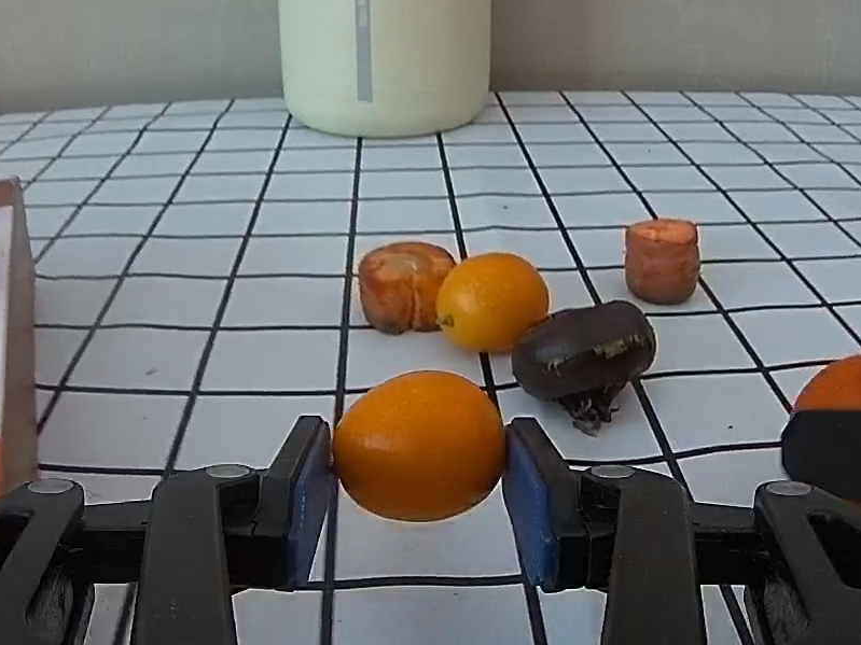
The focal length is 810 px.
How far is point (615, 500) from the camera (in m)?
0.10
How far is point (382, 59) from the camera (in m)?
0.45
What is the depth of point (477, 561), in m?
0.18
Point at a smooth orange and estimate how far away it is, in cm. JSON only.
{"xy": [420, 445], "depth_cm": 13.6}
